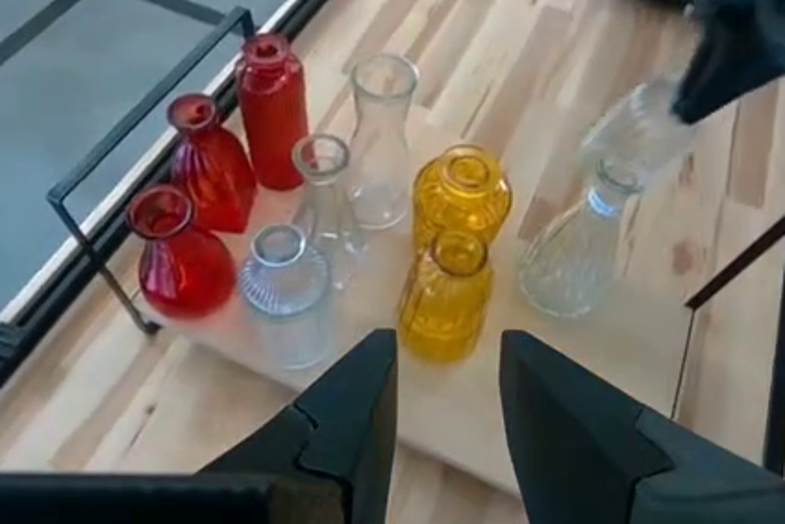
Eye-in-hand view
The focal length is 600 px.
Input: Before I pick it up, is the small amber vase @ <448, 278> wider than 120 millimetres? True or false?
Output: False.
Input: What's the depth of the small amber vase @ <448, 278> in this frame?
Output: From where the picture was taken, the small amber vase @ <448, 278> is about 0.372 metres away.
